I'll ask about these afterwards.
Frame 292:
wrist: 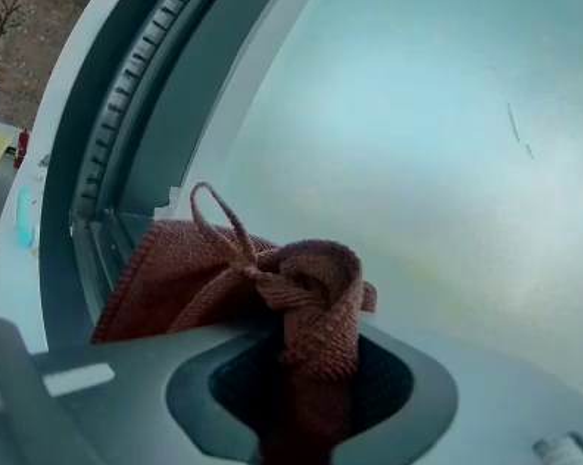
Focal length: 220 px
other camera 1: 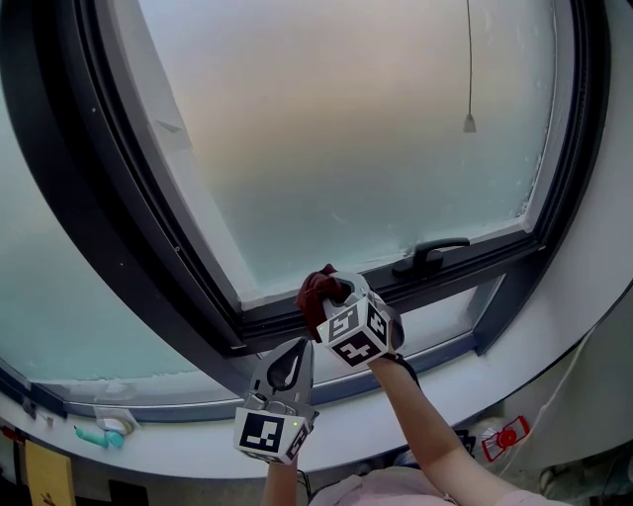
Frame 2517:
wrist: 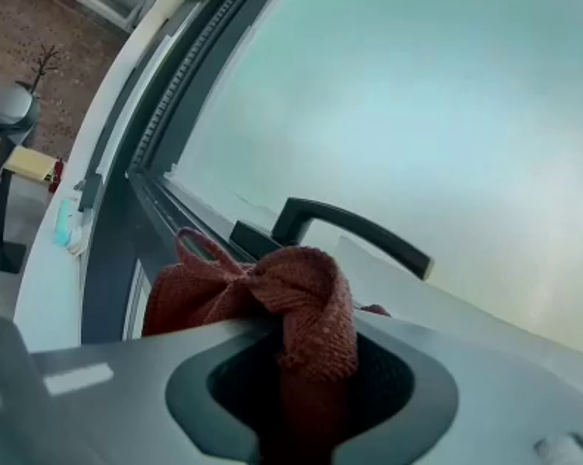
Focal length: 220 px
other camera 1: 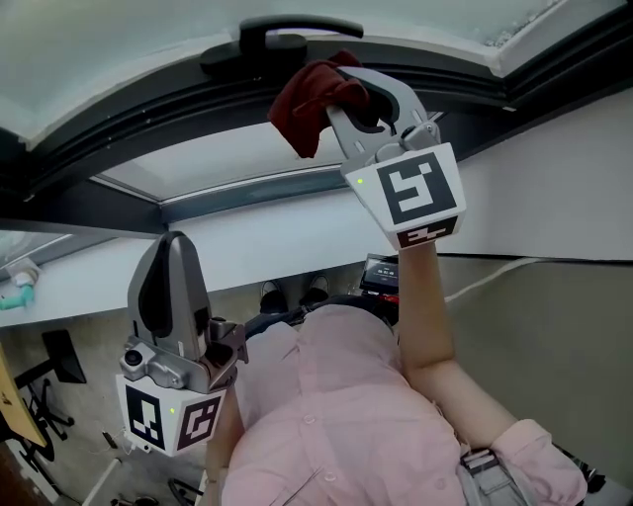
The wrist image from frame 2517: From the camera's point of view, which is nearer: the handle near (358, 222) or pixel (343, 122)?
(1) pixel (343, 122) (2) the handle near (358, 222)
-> (2) the handle near (358, 222)
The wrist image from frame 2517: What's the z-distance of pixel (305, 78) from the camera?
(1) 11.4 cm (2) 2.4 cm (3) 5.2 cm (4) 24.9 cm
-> (4) 24.9 cm
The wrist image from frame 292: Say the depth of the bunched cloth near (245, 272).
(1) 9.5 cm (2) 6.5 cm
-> (1) 9.5 cm
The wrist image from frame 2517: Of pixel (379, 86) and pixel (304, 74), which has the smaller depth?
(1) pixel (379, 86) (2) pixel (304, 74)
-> (1) pixel (379, 86)
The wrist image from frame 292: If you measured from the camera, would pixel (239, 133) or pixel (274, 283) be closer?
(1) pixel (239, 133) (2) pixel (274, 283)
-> (2) pixel (274, 283)
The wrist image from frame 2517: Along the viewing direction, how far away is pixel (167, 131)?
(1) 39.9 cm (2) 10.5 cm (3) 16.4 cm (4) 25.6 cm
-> (1) 39.9 cm
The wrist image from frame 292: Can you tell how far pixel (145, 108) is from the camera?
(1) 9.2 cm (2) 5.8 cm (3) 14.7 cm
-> (3) 14.7 cm
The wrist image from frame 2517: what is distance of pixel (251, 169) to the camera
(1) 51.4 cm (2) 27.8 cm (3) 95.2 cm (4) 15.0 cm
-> (2) 27.8 cm
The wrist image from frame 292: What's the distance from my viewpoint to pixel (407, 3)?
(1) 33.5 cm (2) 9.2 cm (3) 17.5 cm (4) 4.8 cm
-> (2) 9.2 cm
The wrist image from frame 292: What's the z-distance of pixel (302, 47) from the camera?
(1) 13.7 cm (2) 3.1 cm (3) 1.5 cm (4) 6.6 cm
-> (1) 13.7 cm
